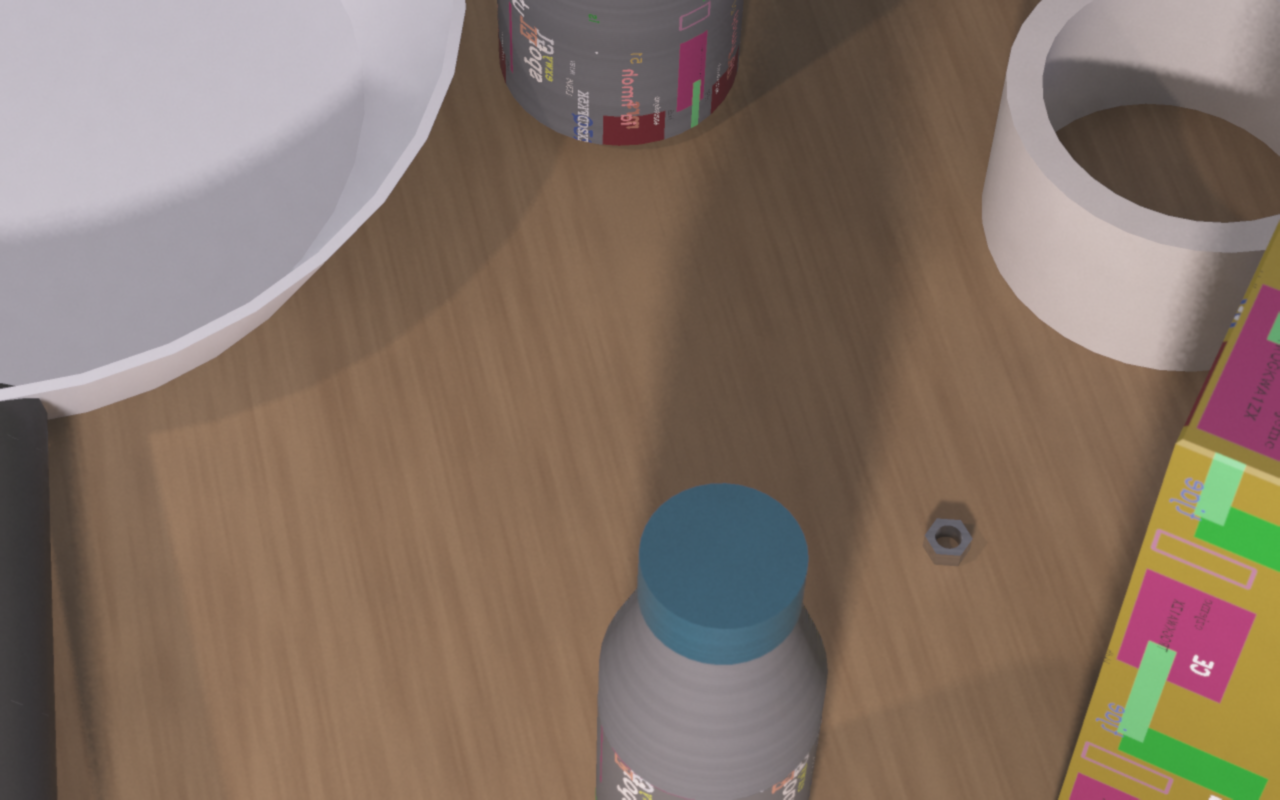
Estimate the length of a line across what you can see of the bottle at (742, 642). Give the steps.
Real span ≈ 4.1 cm
Opposite edges: (603, 640), (823, 644)
Span in the image = √((823 - 603)² + (644 - 640)²) = 220 px
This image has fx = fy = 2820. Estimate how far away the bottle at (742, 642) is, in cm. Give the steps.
Distance = focal length × real span / span in the image = 2820 × 4.1 / 220 = 52.6 cm
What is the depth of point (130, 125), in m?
0.715
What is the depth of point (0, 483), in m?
0.601
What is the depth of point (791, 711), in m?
0.517
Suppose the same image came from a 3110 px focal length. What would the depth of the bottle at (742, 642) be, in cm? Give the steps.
Distance = focal length × real span / span in the image = 3110 × 4.1 / 220 = 58.0 cm
